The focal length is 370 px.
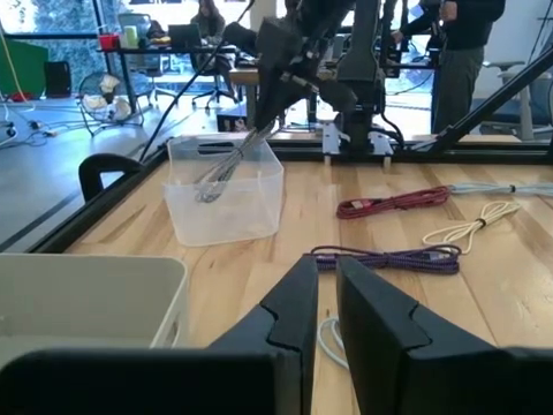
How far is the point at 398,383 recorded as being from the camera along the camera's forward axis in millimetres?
59

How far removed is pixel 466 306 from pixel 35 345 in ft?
1.257

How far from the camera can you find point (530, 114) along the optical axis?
1.862 m

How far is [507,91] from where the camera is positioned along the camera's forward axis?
0.602 meters

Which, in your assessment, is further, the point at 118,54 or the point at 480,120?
the point at 118,54

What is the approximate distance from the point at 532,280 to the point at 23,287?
0.473 metres

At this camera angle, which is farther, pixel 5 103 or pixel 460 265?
pixel 5 103

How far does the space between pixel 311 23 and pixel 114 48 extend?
379.3 cm

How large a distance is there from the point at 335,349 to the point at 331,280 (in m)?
0.091

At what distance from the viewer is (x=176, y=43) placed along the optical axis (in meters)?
3.574

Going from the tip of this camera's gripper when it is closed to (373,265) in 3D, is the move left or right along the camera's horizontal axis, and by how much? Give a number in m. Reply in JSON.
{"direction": "right", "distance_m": 0.090}

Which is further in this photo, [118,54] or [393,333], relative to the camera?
[118,54]

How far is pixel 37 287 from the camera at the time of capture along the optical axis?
12.20 inches

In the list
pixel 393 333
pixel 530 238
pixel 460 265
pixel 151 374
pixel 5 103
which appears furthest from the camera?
pixel 5 103

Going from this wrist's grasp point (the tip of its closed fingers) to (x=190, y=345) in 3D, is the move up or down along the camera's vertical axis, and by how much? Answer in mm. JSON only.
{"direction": "down", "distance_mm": 95}

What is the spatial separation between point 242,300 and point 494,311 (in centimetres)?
23.6

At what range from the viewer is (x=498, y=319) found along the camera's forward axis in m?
0.323

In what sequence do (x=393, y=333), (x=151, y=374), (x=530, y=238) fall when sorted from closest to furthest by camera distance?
(x=151, y=374) → (x=393, y=333) → (x=530, y=238)

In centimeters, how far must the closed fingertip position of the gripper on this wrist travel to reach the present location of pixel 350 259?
0.9

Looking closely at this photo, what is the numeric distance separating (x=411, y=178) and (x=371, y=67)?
0.193 meters

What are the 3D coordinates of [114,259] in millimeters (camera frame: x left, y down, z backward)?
(124, 40, -291)

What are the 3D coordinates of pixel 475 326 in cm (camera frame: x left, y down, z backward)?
(-17.4, 10.4, -31.6)

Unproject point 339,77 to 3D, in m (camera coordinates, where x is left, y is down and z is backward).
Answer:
(-0.103, -0.211, -0.605)

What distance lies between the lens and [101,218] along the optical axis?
52.8 centimetres

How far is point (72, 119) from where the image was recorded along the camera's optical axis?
428.4 cm

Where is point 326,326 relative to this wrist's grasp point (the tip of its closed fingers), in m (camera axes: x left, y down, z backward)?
(-0.029, 0.085, -0.216)

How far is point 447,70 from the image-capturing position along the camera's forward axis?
5.495 ft
